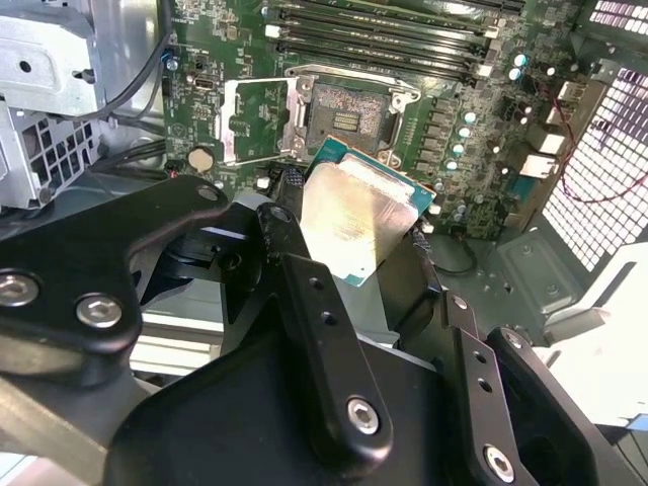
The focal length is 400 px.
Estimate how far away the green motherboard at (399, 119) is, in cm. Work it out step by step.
True span ≈ 28.7 cm
Opposite edges: (166, 119), (533, 119)
Span in pixels = 533 - 166 = 367 px
Depth = focal length × true span / span in pixels = 400 × 28.7 / 367 = 31.3 cm
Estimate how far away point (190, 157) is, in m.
0.330
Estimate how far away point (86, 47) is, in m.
0.214
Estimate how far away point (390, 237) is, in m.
0.146
